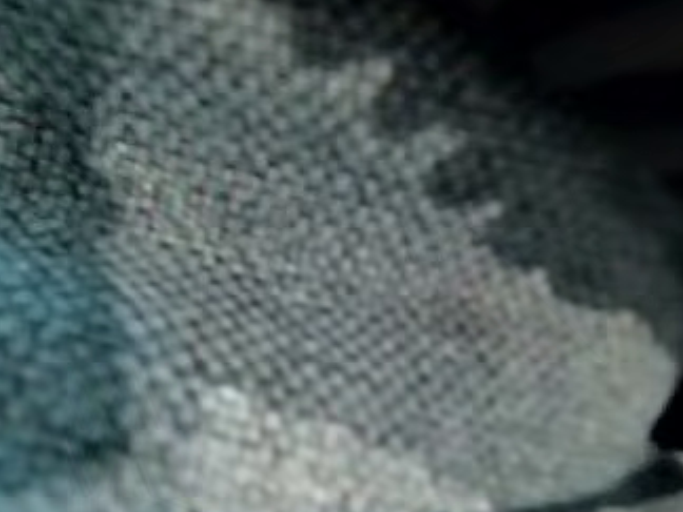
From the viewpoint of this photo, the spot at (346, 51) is 8.0 cm away.
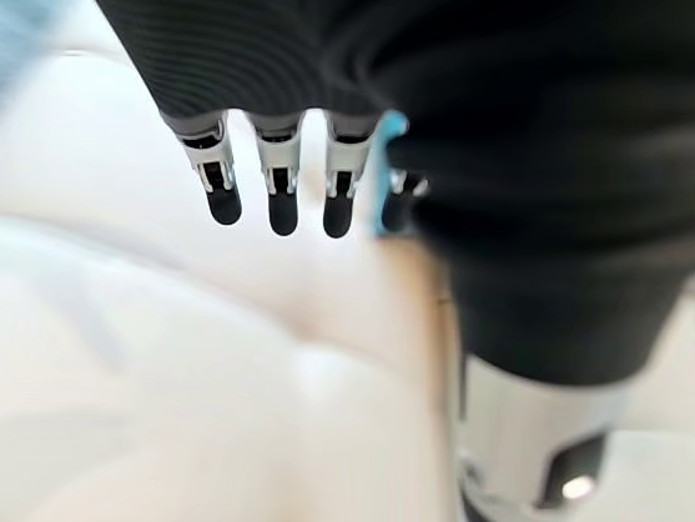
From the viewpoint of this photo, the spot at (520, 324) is 6.2 cm away.
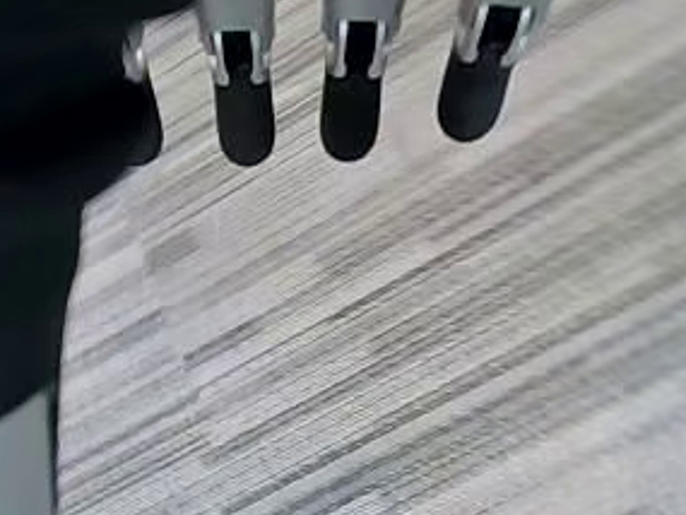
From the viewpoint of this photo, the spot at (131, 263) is 70.7 cm away.
